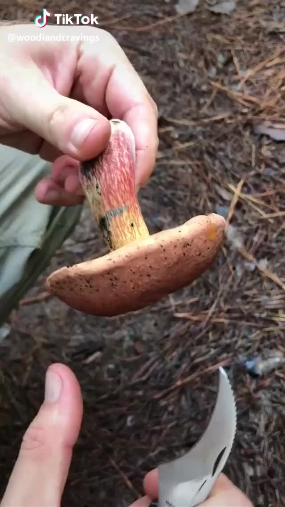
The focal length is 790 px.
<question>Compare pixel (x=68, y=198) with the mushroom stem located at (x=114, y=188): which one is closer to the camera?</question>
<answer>mushroom stem located at (x=114, y=188)</answer>
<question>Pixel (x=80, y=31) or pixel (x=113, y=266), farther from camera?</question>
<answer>pixel (x=80, y=31)</answer>
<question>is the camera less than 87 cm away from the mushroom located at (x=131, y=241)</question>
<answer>yes</answer>
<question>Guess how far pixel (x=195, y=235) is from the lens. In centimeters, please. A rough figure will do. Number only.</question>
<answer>41</answer>
